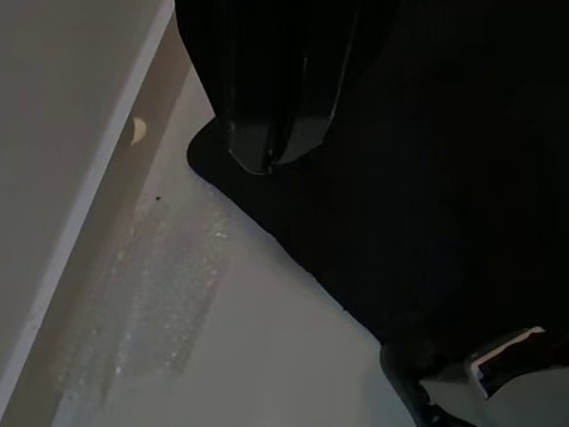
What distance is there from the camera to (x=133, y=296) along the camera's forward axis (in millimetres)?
610

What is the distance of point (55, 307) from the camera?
1.749 feet

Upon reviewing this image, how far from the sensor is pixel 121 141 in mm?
602

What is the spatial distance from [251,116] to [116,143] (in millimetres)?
543

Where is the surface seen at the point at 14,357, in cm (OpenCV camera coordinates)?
(-25.6, 13.7, 49.4)

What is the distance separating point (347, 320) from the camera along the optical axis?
605mm

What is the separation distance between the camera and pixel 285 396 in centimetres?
57.4

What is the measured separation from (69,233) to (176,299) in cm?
14.3

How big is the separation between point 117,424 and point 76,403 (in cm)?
5.2

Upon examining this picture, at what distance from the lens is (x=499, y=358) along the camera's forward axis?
387 millimetres

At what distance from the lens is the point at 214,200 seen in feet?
2.213

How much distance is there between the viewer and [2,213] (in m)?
0.439

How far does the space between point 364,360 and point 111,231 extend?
0.311 meters

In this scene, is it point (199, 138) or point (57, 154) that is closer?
point (57, 154)

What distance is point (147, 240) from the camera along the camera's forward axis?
64.0 cm

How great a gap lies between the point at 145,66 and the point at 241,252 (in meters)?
0.244

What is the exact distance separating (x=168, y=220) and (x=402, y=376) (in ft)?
1.037

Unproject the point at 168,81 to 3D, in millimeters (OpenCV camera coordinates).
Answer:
(-148, -169, 694)

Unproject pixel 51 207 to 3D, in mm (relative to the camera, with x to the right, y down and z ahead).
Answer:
(-225, -6, 512)
